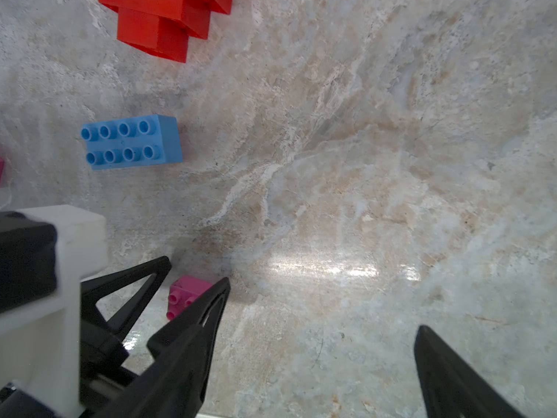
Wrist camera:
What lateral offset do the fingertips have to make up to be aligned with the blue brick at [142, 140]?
Left 124 mm.
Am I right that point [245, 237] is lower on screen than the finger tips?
No.
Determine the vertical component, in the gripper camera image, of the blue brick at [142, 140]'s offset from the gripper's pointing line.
Up 44 mm.
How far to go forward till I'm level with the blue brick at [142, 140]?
111 mm.
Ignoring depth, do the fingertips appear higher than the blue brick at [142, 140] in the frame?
No.
